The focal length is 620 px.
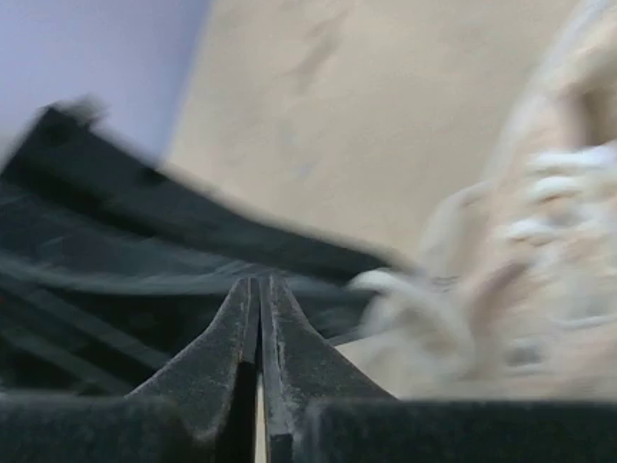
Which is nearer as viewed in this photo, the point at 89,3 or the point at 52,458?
the point at 52,458

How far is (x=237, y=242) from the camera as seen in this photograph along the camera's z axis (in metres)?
0.176

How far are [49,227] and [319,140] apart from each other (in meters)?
0.233

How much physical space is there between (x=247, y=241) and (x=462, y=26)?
6.76 inches

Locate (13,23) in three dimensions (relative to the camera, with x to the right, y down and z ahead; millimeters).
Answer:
(-322, -227, 648)

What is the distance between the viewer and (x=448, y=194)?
28.1 cm

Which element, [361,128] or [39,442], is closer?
[39,442]

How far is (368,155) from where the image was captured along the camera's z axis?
341 millimetres

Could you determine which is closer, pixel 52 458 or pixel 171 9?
pixel 52 458

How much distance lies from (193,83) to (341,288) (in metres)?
0.544

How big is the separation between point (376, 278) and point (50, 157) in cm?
10.8

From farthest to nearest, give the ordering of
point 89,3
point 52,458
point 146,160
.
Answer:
point 89,3, point 146,160, point 52,458

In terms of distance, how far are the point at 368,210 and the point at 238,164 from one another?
0.198 meters

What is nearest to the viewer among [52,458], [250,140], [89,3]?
[52,458]

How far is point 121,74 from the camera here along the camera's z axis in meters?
0.714

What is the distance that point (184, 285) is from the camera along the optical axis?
6.77 inches

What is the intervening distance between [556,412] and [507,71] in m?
0.244

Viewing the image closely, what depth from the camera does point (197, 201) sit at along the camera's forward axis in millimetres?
187

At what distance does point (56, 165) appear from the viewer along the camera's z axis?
188mm

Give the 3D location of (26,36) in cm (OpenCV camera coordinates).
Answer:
(-31.2, -21.6, 65.9)

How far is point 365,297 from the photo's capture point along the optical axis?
0.164 m

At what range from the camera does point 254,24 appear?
0.521m

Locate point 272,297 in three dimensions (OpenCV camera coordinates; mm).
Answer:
(-8, 13, 127)
